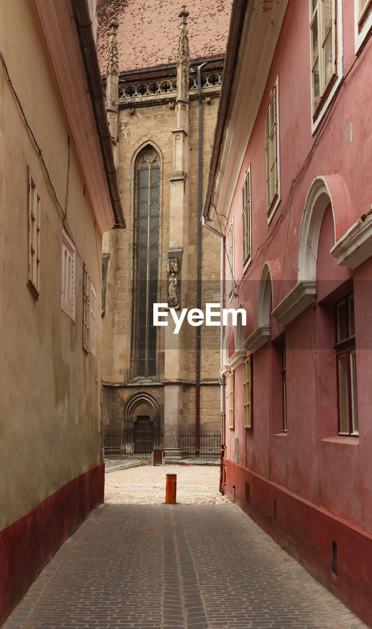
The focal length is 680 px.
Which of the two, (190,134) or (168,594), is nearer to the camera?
(168,594)

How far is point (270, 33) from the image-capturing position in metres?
9.47

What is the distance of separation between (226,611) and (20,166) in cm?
418

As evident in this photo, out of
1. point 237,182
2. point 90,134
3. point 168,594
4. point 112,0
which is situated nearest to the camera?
point 168,594

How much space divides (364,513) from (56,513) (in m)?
4.01

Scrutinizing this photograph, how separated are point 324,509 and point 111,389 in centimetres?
2605

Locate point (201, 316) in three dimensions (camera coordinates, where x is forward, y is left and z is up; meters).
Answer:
(31.12, -0.73, -0.08)

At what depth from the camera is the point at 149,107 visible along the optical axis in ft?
111

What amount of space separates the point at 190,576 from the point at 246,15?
285 inches

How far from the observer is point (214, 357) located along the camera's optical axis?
1206 inches

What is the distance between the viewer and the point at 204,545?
28.5 feet

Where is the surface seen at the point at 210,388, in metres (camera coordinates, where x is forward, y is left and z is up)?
(30.52, -1.11, -3.34)

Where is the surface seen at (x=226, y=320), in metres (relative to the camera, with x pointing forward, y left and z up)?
(17.36, -1.05, -0.15)

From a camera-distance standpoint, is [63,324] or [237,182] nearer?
[63,324]

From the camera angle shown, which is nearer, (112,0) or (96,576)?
(96,576)

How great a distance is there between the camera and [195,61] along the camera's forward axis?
112 ft

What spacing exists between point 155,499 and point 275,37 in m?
9.91

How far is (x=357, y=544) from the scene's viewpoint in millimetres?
5086

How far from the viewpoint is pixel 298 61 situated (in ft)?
25.8

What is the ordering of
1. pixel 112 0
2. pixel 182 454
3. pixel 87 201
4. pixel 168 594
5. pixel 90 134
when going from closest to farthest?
pixel 168 594 → pixel 90 134 → pixel 87 201 → pixel 182 454 → pixel 112 0

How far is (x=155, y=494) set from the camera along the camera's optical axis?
1594 cm

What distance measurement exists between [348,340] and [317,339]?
2.38ft

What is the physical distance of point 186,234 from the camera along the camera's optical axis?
31.5 meters
